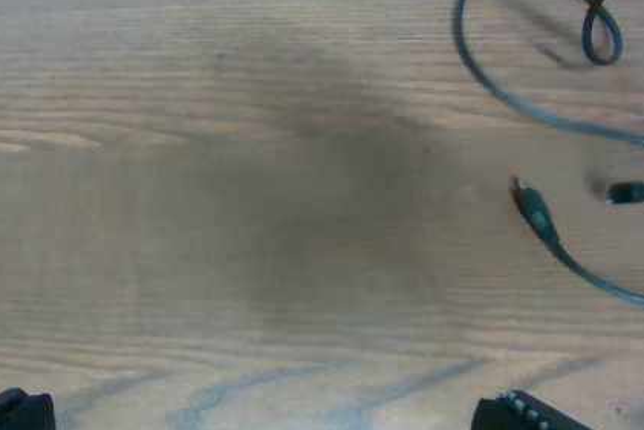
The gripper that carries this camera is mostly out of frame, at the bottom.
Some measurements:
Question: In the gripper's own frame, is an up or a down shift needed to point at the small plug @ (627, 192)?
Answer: Move down.

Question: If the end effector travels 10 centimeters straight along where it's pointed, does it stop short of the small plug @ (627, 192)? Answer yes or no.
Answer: Yes

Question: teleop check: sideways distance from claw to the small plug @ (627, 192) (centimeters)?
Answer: From here, 26.8 centimeters right.

